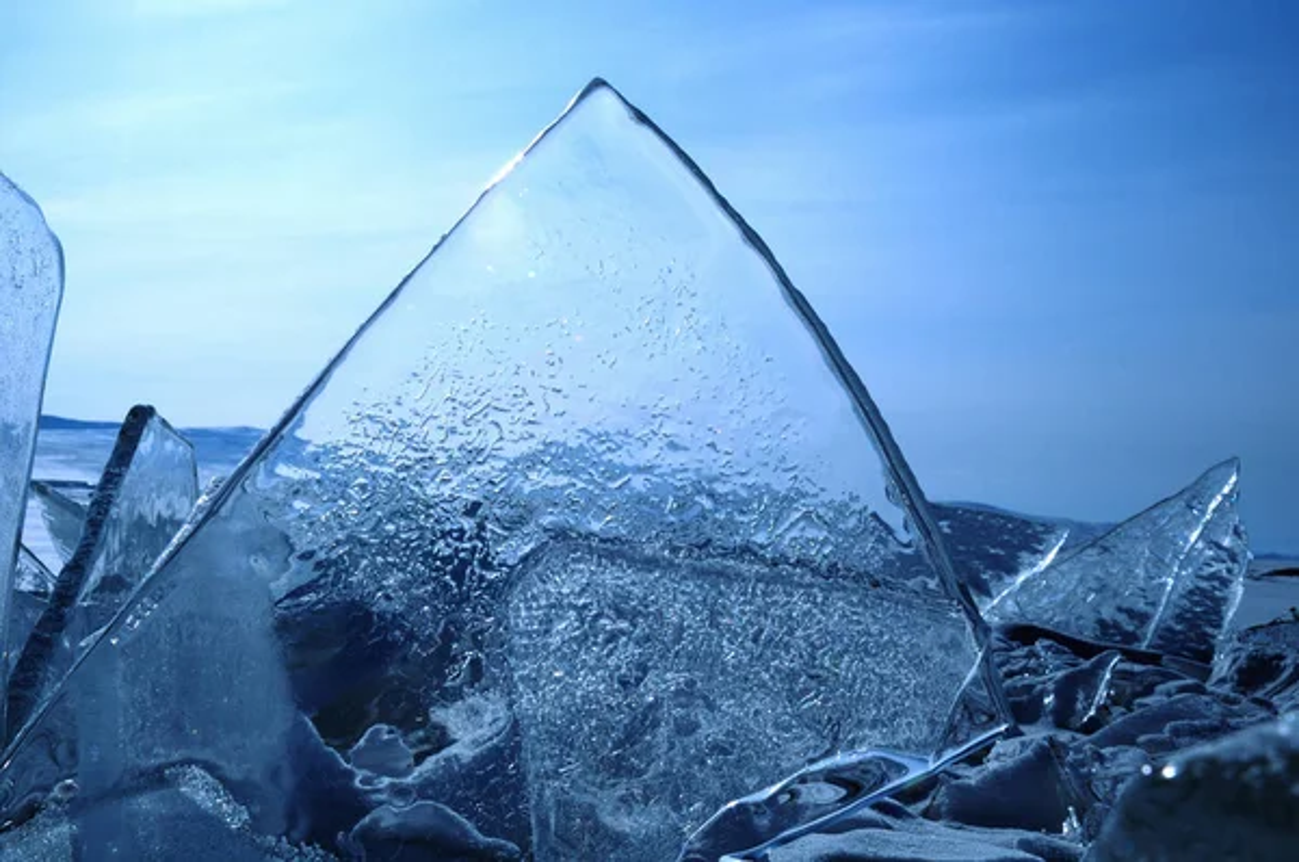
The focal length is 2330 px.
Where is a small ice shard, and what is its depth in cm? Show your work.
Location: (1148, 577)
Opposite edges: (994, 622), (1243, 536)
Size in pixels = √((1243 - 994)² + (622 - 536)²) = 263 px
Real size ≈ 40.0 cm
Distance from the camera = focal length · real size / size in pixels = 2330 · 40.0 / 263 = 354.4 cm
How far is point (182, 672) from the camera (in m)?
2.400
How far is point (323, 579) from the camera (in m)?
2.434
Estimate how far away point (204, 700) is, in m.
2.399
